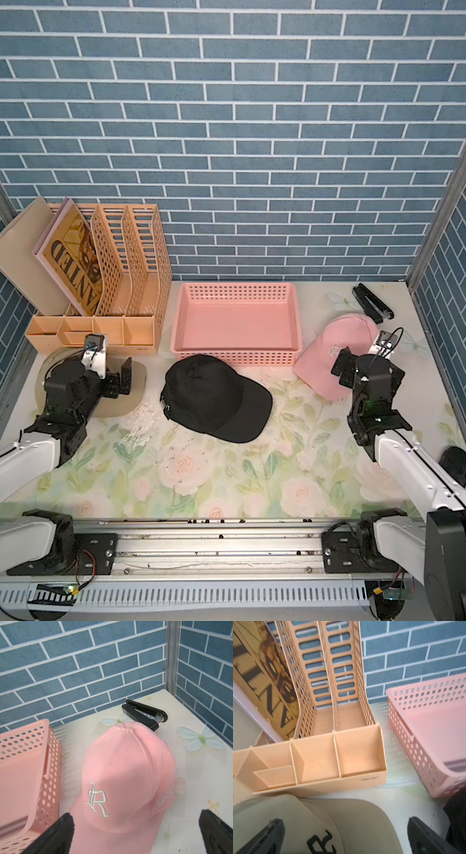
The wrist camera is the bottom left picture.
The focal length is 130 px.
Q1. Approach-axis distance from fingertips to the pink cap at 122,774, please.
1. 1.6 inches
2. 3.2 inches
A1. 2.

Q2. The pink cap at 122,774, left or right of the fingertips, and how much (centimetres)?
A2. Left: 1.6 centimetres

